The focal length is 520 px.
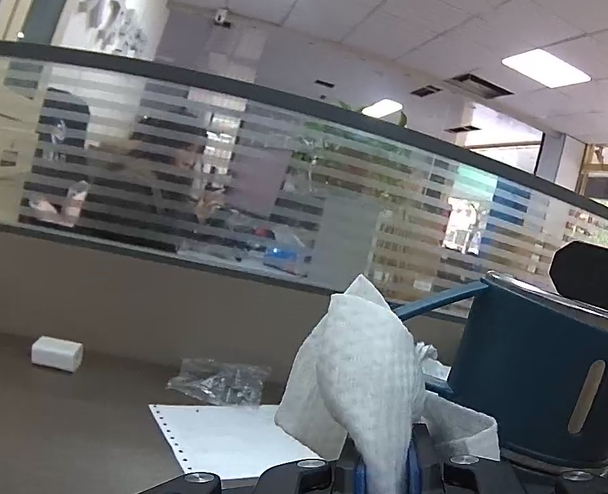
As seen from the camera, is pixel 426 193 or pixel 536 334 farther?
pixel 426 193

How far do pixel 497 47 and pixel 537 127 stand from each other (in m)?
1.725

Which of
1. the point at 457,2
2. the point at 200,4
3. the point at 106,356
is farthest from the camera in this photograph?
the point at 200,4

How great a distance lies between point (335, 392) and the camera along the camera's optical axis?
125mm

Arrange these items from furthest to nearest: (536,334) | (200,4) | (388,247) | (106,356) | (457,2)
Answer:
(200,4)
(457,2)
(388,247)
(106,356)
(536,334)

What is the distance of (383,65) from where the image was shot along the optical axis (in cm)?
503.7

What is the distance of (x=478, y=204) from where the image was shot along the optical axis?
0.631 m

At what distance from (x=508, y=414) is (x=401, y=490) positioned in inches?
1.58

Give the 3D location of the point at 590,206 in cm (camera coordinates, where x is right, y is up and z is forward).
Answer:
(40.3, 6.8, 65.7)

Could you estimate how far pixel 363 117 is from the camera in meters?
0.590

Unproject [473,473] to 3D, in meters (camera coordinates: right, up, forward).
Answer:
(0.032, -0.043, 0.088)

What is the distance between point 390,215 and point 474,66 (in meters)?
4.173

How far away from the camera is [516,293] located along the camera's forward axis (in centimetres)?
13.2

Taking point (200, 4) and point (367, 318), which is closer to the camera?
point (367, 318)

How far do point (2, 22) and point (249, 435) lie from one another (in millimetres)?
950

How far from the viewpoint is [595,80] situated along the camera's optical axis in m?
3.440

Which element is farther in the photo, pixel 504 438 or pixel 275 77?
pixel 275 77

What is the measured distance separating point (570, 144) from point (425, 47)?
1976 millimetres

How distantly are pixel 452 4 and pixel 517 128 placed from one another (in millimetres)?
2373

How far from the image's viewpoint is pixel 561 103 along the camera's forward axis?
421.6 centimetres

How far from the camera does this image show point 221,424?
0.468 m

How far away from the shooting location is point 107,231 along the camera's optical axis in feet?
1.850

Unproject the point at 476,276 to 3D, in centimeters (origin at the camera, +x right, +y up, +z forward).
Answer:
(22.2, -3.5, 64.4)
